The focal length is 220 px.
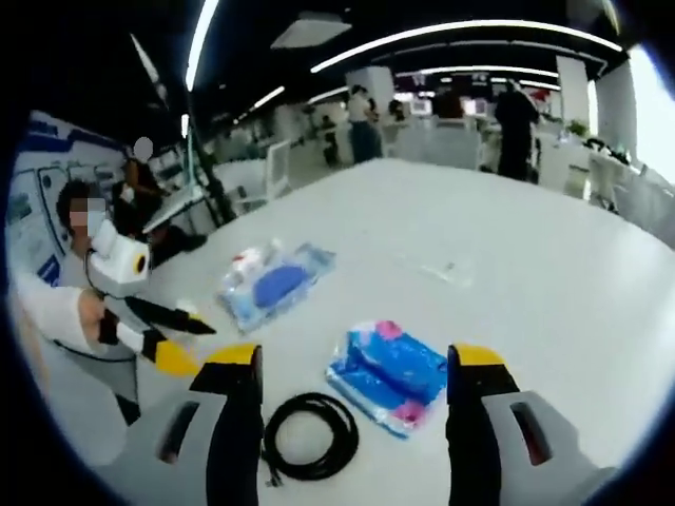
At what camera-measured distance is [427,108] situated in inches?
113.63

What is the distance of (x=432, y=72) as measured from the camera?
8.249 feet

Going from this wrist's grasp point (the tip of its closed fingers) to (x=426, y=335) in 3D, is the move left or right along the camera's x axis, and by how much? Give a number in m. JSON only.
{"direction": "right", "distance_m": 0.088}

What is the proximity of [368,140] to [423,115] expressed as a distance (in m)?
1.019

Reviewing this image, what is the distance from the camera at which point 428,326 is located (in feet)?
0.890

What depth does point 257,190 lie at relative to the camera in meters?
1.931

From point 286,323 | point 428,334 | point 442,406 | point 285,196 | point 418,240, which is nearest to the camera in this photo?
point 442,406

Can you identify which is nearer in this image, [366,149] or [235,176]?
[235,176]

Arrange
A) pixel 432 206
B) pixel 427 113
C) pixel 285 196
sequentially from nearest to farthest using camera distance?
pixel 432 206 < pixel 285 196 < pixel 427 113

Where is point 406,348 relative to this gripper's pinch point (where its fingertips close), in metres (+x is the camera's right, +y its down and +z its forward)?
(0.057, 0.066, 0.114)

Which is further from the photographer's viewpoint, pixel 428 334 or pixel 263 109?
pixel 263 109

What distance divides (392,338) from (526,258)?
29.9 cm

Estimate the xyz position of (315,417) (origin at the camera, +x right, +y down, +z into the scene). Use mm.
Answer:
(-37, 190, 192)

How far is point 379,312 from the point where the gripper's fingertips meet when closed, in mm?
188

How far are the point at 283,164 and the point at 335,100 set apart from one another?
3.444 m

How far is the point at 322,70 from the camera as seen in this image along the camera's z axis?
143.77 inches

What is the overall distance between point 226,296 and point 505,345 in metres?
0.467

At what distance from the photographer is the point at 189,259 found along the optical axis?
0.566 m

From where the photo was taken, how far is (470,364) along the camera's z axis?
0.073 m

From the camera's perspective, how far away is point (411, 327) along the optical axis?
0.277 metres

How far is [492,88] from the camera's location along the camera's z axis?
1941 millimetres

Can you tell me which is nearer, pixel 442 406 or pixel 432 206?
pixel 442 406

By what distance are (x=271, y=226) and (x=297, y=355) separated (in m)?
0.449

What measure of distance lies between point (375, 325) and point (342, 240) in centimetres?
24.8

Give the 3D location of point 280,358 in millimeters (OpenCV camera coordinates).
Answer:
(-94, 152, 266)

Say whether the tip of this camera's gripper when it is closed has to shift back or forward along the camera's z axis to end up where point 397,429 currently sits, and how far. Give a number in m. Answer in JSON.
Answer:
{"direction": "forward", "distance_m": 0.038}

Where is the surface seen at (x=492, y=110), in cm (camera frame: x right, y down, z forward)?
(193.0, -185.8, 214.3)
